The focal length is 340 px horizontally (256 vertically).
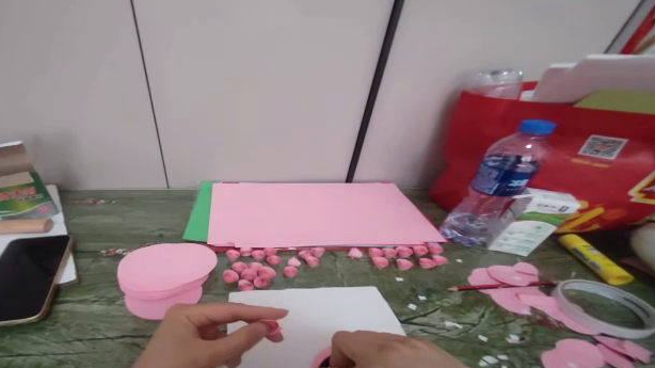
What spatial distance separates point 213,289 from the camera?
380 mm

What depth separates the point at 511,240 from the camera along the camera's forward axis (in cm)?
52.7

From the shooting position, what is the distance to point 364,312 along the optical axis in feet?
1.25

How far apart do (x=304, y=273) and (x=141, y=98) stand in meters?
0.41

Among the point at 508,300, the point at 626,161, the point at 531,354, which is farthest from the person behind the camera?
the point at 626,161

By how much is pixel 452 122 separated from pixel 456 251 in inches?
10.69

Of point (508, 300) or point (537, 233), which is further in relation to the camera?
point (537, 233)

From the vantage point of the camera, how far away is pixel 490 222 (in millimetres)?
547

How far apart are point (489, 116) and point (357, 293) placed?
381mm

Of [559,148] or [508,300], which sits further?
[559,148]

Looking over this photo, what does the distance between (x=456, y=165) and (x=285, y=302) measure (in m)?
0.42

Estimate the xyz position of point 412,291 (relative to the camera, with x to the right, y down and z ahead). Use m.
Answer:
(0.099, 0.174, 0.431)

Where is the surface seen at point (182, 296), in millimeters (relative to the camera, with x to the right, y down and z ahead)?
(-165, 172, 351)

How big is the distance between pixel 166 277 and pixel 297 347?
176 mm

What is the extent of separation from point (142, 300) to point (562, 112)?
0.59 m

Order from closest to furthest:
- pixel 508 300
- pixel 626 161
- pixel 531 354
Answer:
pixel 531 354 → pixel 508 300 → pixel 626 161

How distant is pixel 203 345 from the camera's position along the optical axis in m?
0.20

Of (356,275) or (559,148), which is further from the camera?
(559,148)

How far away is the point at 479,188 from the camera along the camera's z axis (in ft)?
1.58

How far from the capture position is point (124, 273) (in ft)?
1.14

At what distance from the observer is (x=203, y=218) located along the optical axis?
492mm

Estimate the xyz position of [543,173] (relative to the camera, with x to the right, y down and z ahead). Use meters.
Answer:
(0.278, -0.014, 0.540)

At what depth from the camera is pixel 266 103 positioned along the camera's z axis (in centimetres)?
54.7
